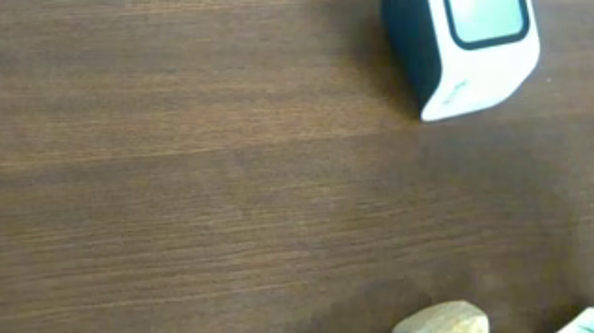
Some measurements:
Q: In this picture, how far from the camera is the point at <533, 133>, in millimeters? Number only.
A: 538
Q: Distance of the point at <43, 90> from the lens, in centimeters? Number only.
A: 40.9
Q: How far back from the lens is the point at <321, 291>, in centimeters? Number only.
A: 41.6
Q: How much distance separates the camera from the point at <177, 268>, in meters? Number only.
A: 0.389
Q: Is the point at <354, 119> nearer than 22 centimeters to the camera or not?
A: no
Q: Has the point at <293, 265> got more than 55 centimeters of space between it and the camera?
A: no
